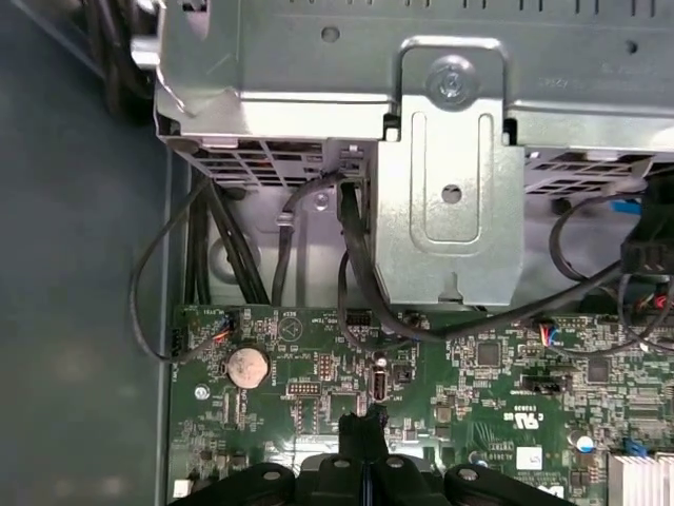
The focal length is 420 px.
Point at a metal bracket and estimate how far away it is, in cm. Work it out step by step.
Position in the image: (448, 183)
Endpoints: (447, 298), (450, 37)
Apparent size = √((450 − 447)² + (298 − 37)²) = 261 px
True size ≈ 8.6 cm
Depth = focal length × true size / apparent size = 420 × 8.6 / 261 = 13.8 cm
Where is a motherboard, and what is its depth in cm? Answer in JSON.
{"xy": [488, 400], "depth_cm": 21.6}
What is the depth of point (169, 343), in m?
0.207
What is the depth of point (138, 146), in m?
0.177
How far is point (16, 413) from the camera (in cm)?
11.2
